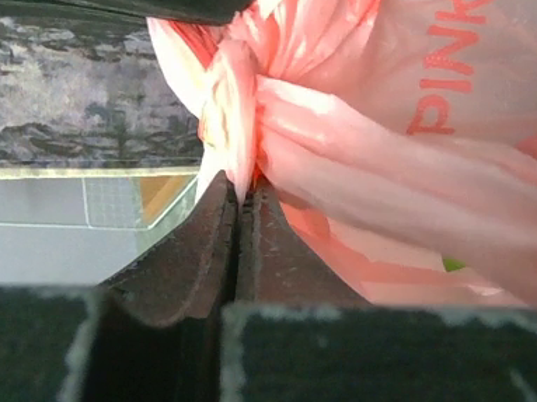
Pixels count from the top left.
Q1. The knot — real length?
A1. Roughly 1.3 inches.

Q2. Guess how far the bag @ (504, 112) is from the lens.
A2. Roughly 6.7 inches.

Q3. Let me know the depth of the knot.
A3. Roughly 5.5 inches.

